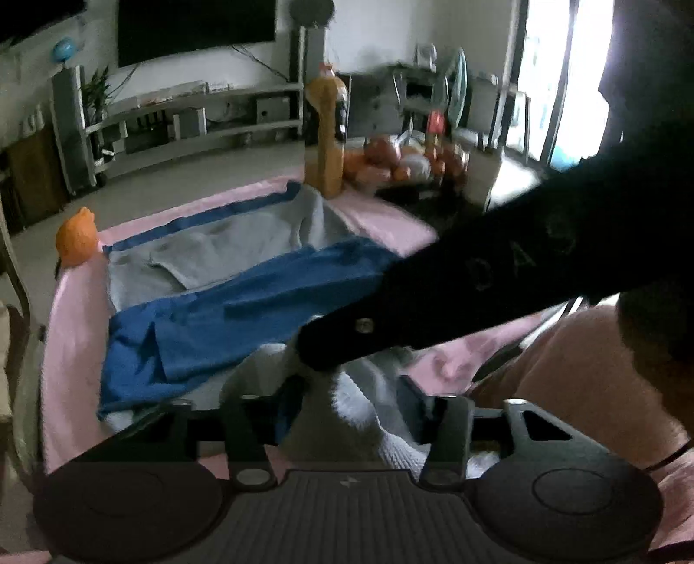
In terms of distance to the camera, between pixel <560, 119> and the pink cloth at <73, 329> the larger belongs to pixel <560, 119>.
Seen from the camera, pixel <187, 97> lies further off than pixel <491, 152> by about 1.03 m.
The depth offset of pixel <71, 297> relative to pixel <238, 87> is -1.52 m.
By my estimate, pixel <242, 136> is 2.15 m from the camera.
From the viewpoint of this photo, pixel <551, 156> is 2.20 m away.
